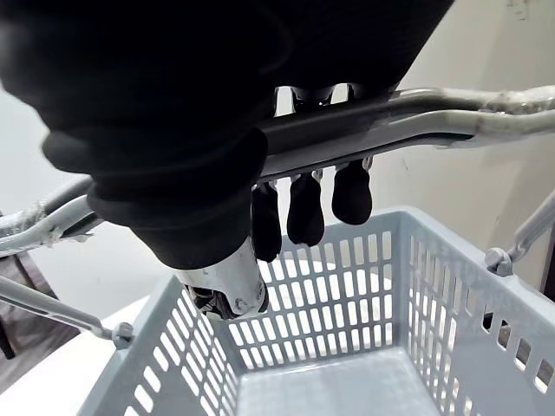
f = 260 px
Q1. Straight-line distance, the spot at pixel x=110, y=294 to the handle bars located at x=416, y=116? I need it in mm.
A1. 683

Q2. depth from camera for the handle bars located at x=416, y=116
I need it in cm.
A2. 9.4

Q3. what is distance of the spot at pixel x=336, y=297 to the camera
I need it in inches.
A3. 12.2

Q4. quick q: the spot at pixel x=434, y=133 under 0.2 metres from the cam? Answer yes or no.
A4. yes

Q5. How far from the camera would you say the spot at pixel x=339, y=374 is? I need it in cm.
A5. 32.1

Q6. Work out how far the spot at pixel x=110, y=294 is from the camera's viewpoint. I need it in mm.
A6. 593

